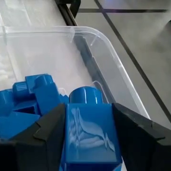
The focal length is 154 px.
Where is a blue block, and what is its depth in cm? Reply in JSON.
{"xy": [90, 130], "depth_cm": 9.0}
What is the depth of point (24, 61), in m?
0.338
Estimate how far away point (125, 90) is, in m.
0.200
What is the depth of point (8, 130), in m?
0.176
